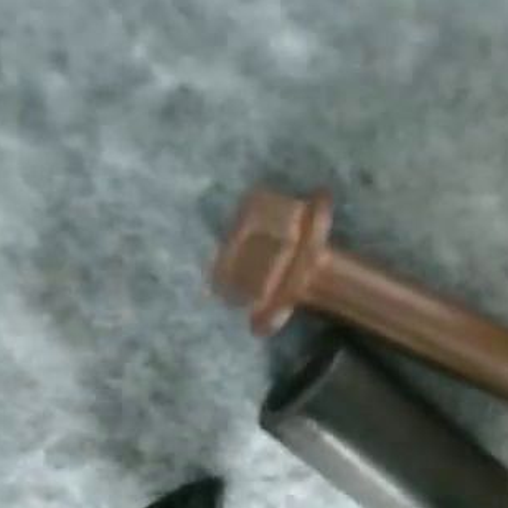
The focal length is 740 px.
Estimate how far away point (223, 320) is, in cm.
9.7
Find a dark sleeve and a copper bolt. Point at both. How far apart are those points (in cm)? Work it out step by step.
Dark sleeve: pixel (386, 446), depth ≈ 9.5 cm
Copper bolt: pixel (452, 338), depth ≈ 9.2 cm
Offset in the image plane ≈ 1.6 cm
Depth offset = 9.5 - 9.2 = 0.3 cm
Distance = √(offset in the image plane² + depth offset²) = √(1.6² + 0.3²) = 1.6 cm
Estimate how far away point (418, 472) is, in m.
0.096
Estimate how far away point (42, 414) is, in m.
0.103
